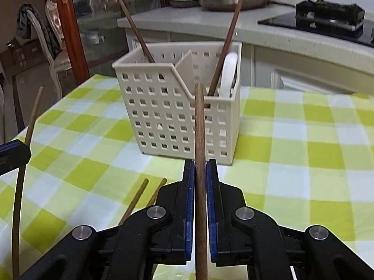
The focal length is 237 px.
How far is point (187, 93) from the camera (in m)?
0.266
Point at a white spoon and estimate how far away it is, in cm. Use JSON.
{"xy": [229, 77], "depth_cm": 29.8}
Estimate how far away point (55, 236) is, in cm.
22.4
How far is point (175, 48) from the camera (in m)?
0.326
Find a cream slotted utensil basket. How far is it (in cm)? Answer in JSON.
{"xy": [177, 109], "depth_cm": 28.6}
